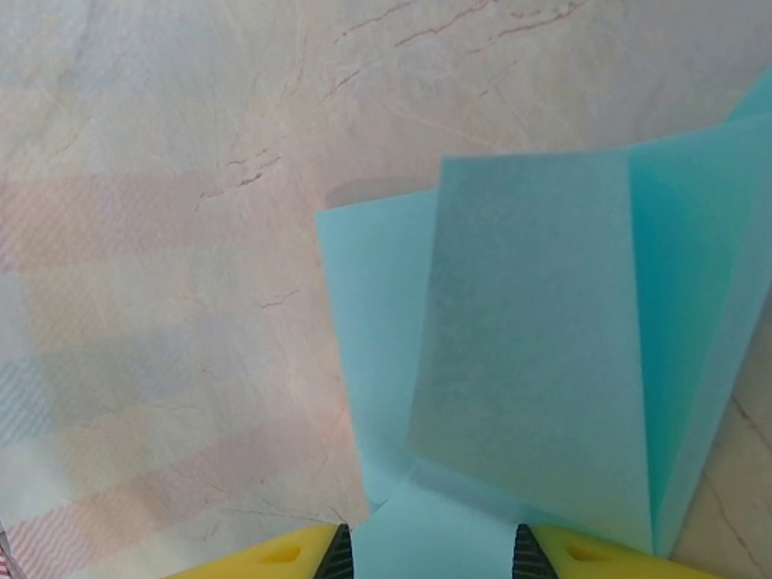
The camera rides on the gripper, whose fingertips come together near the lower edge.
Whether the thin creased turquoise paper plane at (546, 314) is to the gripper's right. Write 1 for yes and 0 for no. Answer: 1
